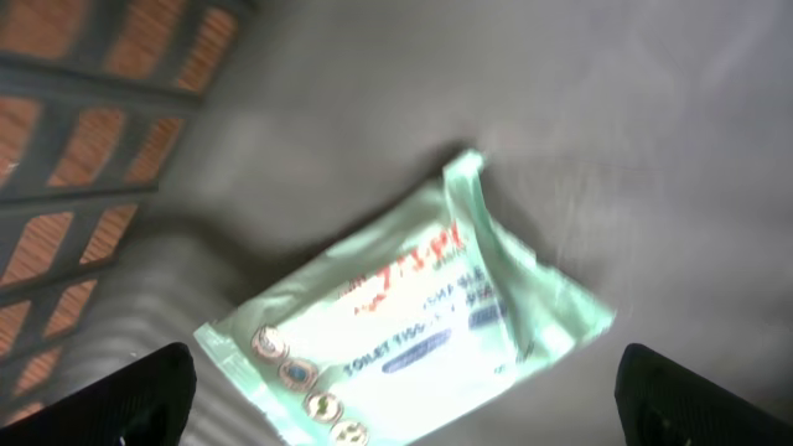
[request] After going 100 mm forward, am I still short of the green packet seen at column 425, row 315?
[reply] No.
[request] For the next grasp on the green packet seen at column 425, row 315, shift left or shift right? Tell me briefly.
[reply] I'm going with right.
